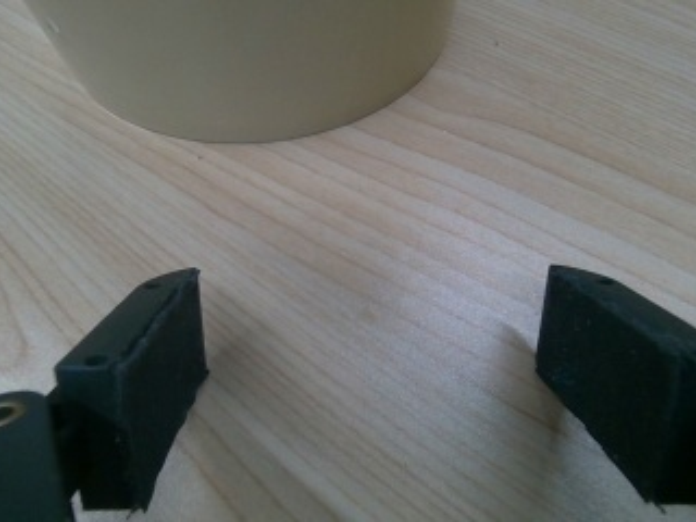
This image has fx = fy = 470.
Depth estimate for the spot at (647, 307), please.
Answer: 7.4cm
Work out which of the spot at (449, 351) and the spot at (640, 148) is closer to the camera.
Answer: the spot at (449, 351)
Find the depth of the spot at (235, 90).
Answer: 11.8cm
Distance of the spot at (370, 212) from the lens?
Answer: 12.5cm
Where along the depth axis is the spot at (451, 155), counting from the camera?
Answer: 13.6cm
